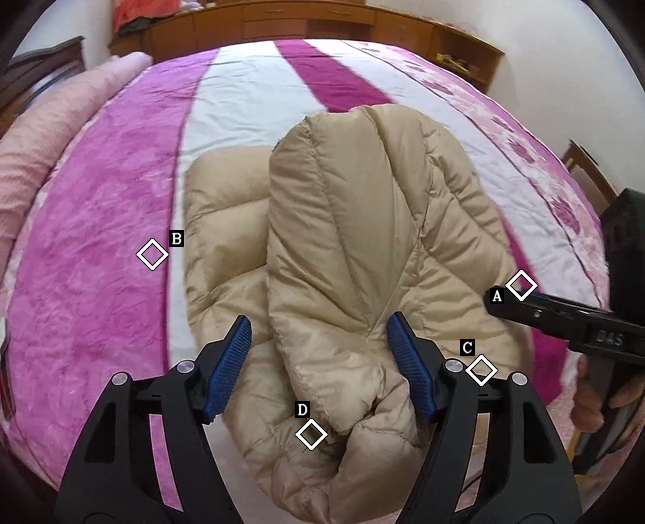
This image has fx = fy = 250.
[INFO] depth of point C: 11 centimeters
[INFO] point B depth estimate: 24 centimeters
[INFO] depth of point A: 25 centimeters
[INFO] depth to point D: 9 centimeters
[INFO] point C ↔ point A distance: 23 centimeters
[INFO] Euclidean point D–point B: 26 centimeters
